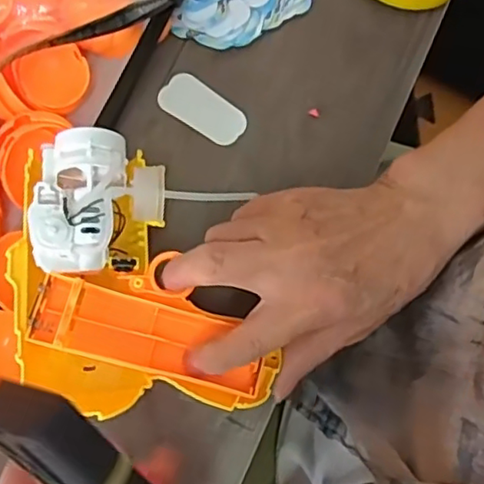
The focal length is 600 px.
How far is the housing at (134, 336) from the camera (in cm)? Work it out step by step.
Opposite edges: (39, 296), (265, 358)
True size ≈ 11.3 cm
Size in the image = √((265 - 39)² + (358 - 296)²) = 234 px
Depth = focal length × true size / size in the image = 600 × 11.3 / 234 = 29.0 cm
